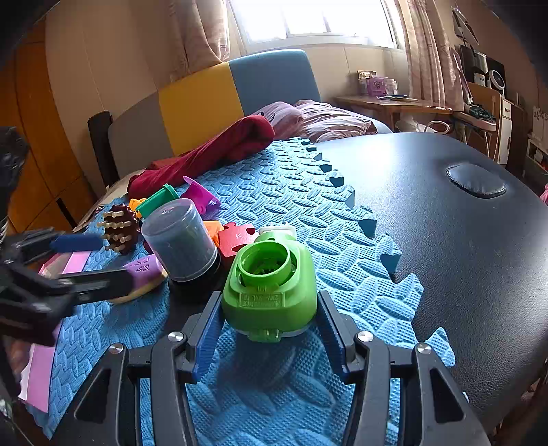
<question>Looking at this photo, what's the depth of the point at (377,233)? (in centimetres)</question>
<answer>I'd say 18.0cm.</answer>
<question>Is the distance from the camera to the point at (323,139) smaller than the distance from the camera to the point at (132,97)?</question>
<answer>Yes</answer>
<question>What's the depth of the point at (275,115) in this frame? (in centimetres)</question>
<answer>Approximately 58.3cm.</answer>
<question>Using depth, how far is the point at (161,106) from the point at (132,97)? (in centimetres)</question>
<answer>Close to 38.5cm.</answer>
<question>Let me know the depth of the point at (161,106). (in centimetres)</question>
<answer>About 77.0cm from the camera.</answer>
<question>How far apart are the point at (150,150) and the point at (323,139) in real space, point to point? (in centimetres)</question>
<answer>I'd say 84.9cm.</answer>
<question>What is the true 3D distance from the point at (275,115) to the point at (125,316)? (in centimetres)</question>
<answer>About 65.1cm.</answer>
